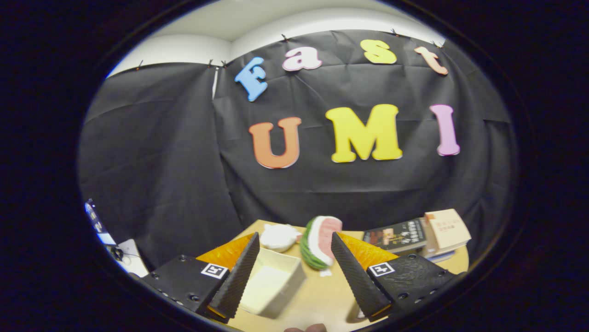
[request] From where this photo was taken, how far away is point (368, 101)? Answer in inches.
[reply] 23.3 in
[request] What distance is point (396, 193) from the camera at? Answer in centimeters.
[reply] 61.6 cm
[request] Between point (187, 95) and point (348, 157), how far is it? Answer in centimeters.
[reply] 116.1 cm
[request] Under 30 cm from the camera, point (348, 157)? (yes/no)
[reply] no
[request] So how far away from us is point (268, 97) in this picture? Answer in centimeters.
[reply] 78.5 cm
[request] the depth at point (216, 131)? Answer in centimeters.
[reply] 93.3 cm
